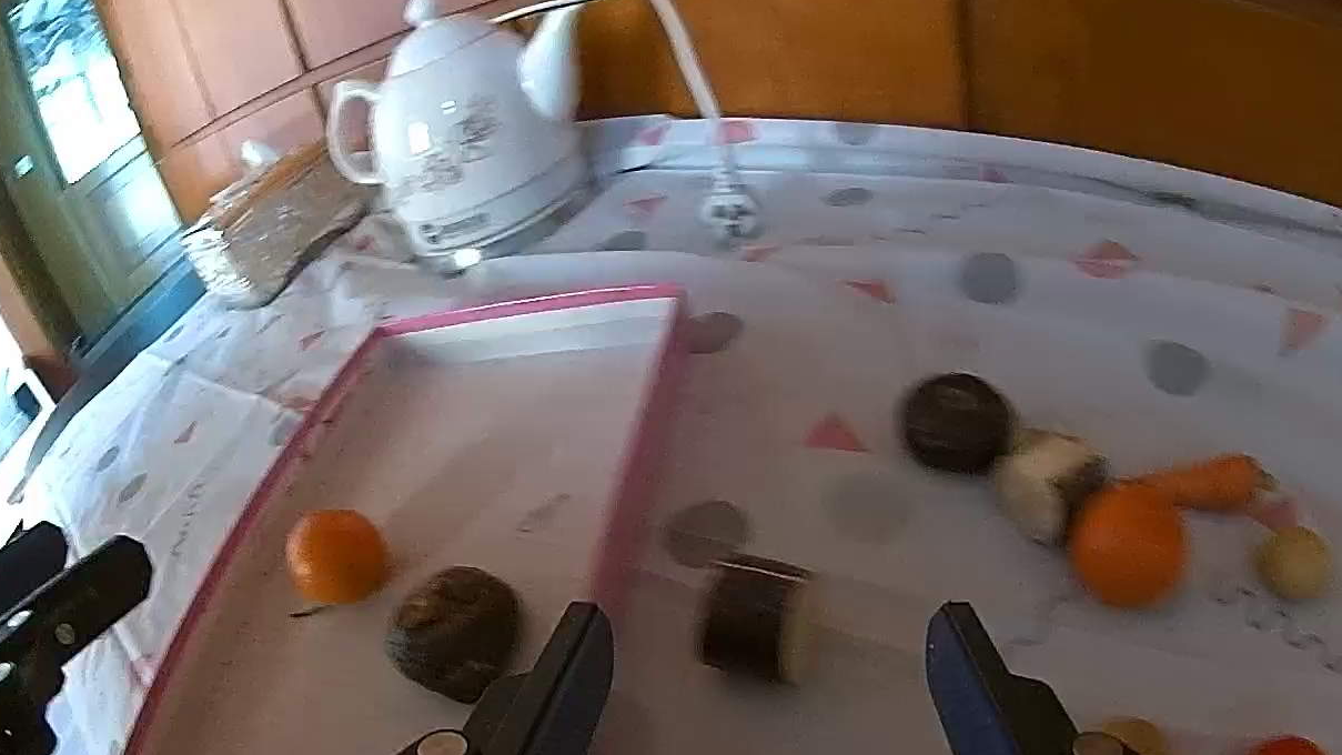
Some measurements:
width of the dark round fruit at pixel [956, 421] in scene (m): 0.045
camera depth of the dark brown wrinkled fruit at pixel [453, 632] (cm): 18.7
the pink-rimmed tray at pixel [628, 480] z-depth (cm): 22.5
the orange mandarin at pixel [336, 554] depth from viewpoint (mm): 216
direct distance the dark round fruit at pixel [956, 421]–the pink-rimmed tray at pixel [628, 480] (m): 0.116
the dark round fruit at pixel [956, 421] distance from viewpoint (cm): 23.6
